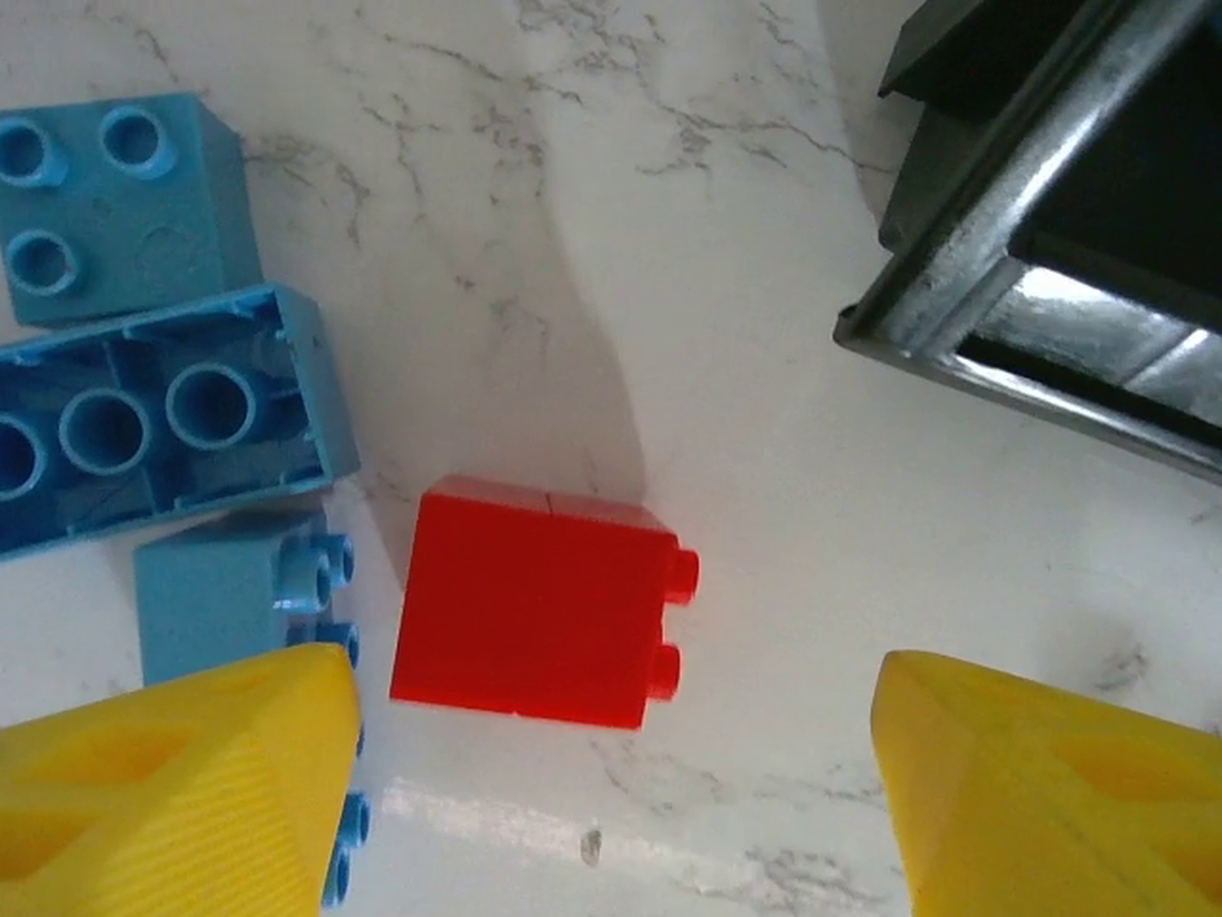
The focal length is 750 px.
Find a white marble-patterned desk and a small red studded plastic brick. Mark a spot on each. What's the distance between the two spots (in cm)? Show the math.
White marble-patterned desk: pixel (764, 383), depth ~ 14.4 cm
Small red studded plastic brick: pixel (545, 608), depth ~ 11.2 cm
Gap in the image plane ~ 5.4 cm
Depth gap = 14.4 - 11.2 = 3.2 cm
Distance = sqrt(gap in the image plane**2 + depth gap**2) = sqrt(5.4**2 + 3.2**2) = 6.3 cm
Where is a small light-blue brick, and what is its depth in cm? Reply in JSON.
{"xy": [239, 583], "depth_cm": 10.8}
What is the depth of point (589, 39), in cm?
13.7
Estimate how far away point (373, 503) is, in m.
0.139
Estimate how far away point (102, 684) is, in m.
0.136
